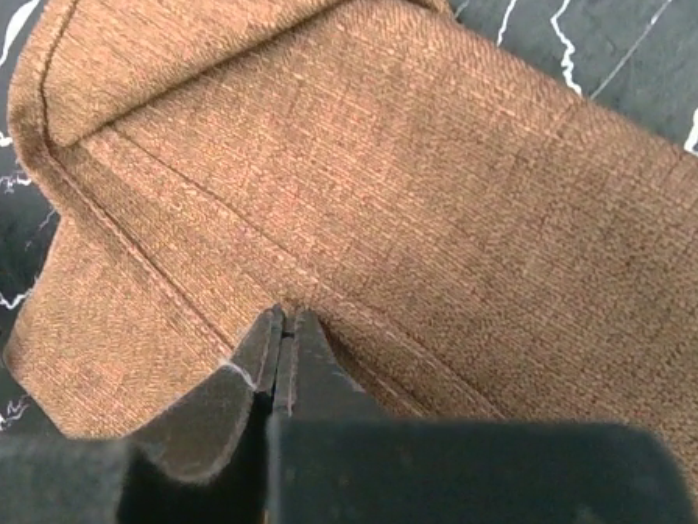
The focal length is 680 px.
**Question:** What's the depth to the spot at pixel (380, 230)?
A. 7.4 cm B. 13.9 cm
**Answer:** B.

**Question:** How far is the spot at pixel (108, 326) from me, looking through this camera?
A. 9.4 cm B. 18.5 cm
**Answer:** B.

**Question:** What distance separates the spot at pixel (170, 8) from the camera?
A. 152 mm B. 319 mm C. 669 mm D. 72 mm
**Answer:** A.

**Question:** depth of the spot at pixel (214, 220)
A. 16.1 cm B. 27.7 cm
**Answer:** A.

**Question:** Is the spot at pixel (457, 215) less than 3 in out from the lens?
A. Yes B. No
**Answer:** B.

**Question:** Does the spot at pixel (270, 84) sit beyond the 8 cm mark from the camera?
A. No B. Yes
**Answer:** B.

